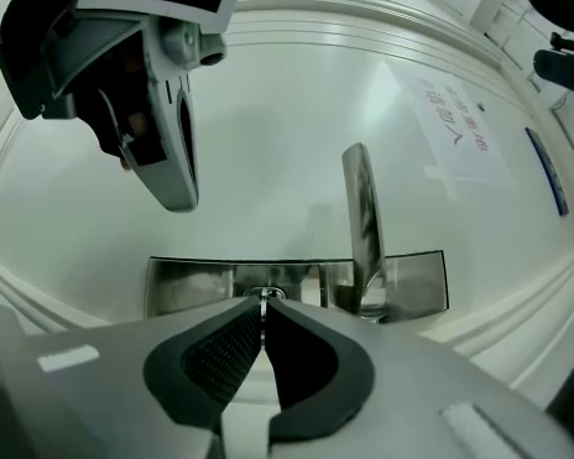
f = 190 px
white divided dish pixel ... not visible
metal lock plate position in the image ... (189, 283)
